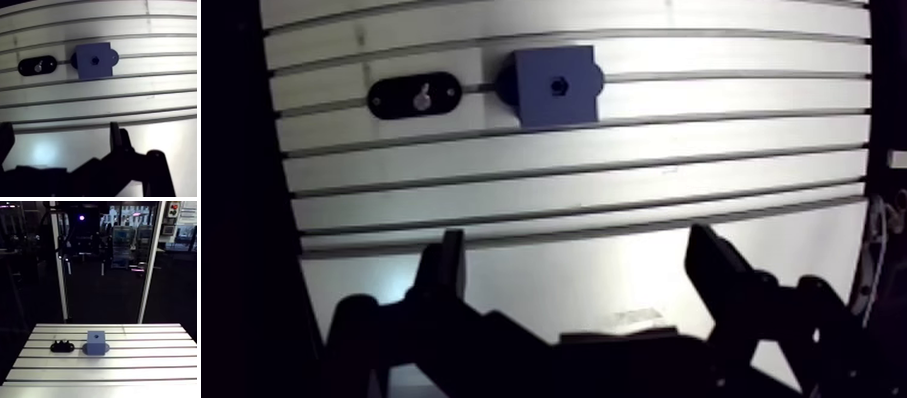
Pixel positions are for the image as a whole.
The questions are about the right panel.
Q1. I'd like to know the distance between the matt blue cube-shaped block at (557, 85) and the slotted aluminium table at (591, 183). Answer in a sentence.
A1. Going straight from the matt blue cube-shaped block at (557, 85) to the slotted aluminium table at (591, 183) covers 14 cm.

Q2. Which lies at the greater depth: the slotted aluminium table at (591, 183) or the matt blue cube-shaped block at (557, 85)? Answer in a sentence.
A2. Between the slotted aluminium table at (591, 183) and the matt blue cube-shaped block at (557, 85), the object deeper in the scene is the slotted aluminium table.

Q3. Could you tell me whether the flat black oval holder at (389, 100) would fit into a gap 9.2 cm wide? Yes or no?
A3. Yes

